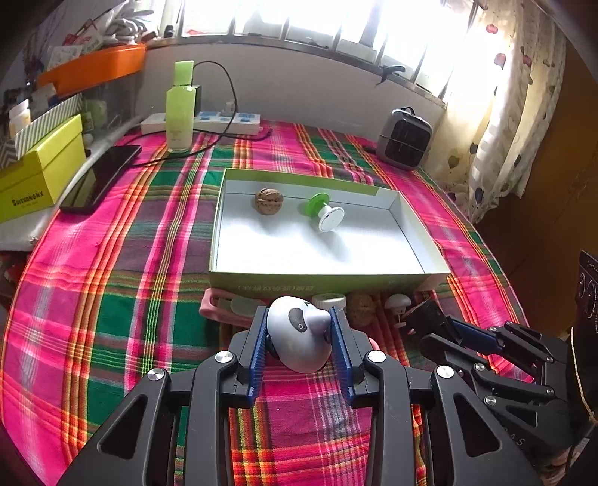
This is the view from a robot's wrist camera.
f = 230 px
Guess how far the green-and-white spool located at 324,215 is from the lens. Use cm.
23.3
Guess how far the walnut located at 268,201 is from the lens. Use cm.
23.6
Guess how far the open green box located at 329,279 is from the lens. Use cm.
17.6
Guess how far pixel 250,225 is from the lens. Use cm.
23.6
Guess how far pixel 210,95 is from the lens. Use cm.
46.9
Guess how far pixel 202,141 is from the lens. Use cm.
35.2
